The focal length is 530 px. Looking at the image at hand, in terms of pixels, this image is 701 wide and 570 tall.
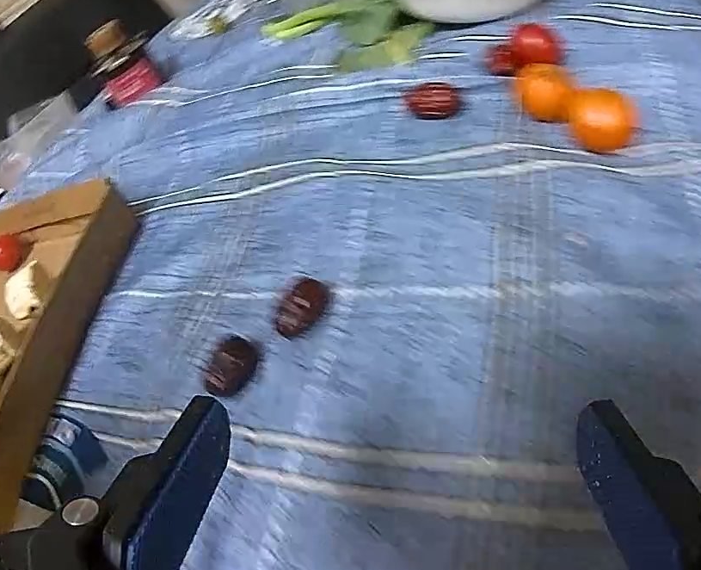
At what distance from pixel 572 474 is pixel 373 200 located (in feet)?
0.522

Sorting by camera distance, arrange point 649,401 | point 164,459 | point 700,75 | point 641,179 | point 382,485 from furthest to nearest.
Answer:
point 700,75, point 641,179, point 382,485, point 649,401, point 164,459

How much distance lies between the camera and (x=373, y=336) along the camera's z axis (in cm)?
21.1

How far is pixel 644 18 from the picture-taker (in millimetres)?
279

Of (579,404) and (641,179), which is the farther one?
(641,179)

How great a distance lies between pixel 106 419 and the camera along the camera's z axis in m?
0.238

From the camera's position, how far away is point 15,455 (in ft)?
0.741

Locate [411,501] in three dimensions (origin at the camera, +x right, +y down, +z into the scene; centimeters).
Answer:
(1.9, 7.2, 16.4)

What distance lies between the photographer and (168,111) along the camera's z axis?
42.4cm

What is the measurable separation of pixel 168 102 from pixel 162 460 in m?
0.419

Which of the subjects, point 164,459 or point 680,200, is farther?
point 680,200

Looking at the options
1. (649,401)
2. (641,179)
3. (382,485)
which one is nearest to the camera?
(649,401)

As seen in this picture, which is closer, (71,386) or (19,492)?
(19,492)

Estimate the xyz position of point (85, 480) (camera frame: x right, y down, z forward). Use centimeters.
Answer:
(-12.8, 9.4, 21.9)

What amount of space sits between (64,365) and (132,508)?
229 mm

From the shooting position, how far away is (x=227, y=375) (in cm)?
20.9

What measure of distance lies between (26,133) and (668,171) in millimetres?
935

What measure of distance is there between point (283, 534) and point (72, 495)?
12.0 centimetres

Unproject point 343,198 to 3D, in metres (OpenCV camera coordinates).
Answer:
(-0.004, -0.044, 0.266)

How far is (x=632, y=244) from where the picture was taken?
18.9 cm

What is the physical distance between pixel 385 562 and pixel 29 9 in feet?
4.878

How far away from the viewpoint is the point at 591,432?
9.8 cm

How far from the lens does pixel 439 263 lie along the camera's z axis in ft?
0.716
